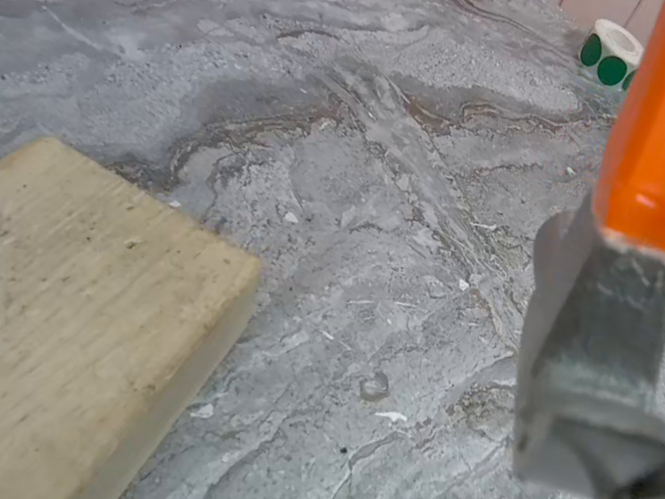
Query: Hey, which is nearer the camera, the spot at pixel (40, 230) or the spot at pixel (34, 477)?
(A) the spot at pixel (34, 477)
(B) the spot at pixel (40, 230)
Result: A
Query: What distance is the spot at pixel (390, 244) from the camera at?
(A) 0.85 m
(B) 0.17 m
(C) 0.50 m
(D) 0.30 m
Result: D
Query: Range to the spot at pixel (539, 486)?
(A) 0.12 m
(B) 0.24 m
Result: B
